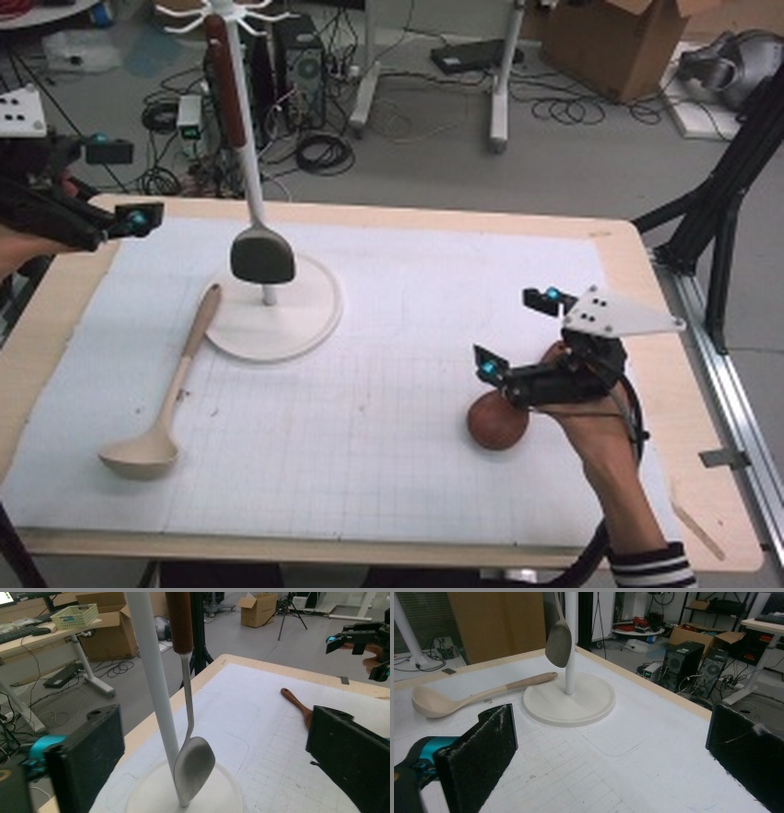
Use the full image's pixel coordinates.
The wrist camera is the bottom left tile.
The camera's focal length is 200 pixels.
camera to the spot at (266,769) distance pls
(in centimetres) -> 40.9 cm or so.
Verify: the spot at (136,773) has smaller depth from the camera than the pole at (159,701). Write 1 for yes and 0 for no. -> 0
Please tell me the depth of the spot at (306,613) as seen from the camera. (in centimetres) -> About 313.9 cm from the camera.
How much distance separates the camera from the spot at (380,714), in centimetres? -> That's 50.9 cm.
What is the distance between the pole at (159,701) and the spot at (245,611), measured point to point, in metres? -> The distance is about 2.977 m.
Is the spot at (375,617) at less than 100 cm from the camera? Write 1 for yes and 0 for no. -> 0
